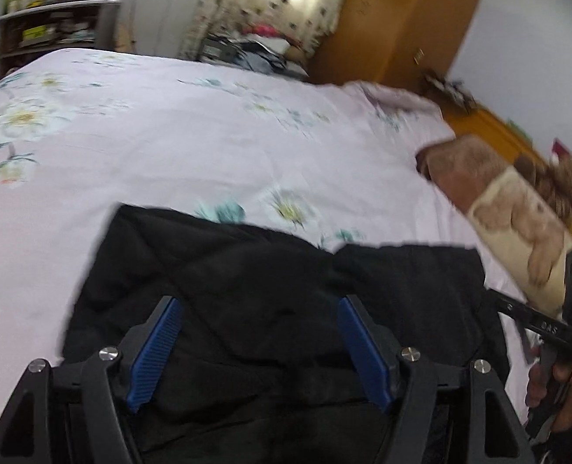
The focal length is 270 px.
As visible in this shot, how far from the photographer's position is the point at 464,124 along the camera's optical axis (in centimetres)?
112.1

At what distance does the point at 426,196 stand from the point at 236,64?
1.237m

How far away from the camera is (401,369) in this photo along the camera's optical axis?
72 mm

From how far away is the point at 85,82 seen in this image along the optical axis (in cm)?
43.9

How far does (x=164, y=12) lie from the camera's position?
1111 millimetres

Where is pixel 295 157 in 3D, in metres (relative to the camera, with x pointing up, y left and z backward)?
(0.153, -0.021, -0.540)

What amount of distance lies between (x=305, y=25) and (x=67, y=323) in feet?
6.338

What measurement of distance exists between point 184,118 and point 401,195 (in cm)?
52.1

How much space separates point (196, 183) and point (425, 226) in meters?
0.488

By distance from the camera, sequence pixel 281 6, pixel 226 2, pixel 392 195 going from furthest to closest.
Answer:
1. pixel 281 6
2. pixel 226 2
3. pixel 392 195

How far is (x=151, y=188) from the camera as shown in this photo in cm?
31.9

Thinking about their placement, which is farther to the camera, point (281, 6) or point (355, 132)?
point (281, 6)

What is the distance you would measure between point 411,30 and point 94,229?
1.533 metres

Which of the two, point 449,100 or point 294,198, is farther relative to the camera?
point 449,100

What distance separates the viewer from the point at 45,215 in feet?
0.695

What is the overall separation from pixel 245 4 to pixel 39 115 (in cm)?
154.3

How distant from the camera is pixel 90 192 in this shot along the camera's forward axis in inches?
10.47

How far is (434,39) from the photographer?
1032mm

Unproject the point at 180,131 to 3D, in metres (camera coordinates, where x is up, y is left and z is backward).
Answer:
(0.184, 0.189, -0.438)

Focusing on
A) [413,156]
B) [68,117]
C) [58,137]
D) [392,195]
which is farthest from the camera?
[413,156]

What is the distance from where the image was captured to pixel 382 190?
58.8cm

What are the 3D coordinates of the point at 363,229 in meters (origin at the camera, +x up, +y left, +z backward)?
(0.004, -0.136, -0.458)
